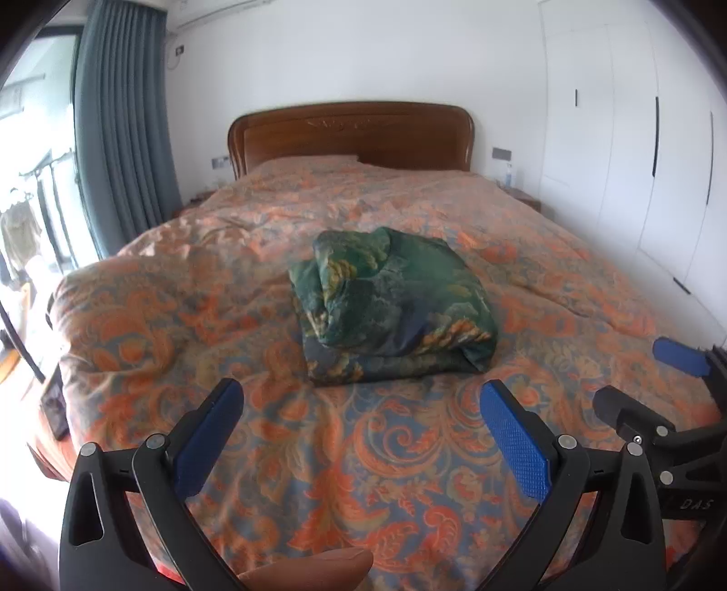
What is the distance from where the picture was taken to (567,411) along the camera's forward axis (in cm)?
22.4

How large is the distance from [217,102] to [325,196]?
1.447 metres

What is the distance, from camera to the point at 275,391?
1.013 feet

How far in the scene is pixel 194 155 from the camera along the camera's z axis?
67.57 inches

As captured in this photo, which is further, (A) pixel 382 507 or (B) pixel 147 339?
(B) pixel 147 339

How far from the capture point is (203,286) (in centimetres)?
49.6

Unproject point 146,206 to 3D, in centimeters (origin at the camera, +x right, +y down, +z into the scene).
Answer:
(-153.0, -67.3, 148.3)

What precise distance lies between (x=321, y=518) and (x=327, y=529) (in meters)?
0.012

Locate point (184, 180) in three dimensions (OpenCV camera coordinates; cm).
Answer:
(-145.6, -99.6, 182.5)

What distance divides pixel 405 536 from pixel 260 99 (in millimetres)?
2273

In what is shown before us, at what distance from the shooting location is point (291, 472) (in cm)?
21.3

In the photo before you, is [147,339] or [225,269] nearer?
[147,339]

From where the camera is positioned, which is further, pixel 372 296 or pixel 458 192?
pixel 458 192

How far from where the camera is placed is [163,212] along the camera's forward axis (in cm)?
173.0

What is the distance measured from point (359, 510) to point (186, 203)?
8.098 ft

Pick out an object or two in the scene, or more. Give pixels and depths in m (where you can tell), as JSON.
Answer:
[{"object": "folded green garment", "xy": [390, 304]}, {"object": "carved wooden headboard", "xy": [352, 132], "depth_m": 1.648}]

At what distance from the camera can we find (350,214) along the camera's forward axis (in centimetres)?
88.5

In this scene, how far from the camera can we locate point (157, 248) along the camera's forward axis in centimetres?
61.1
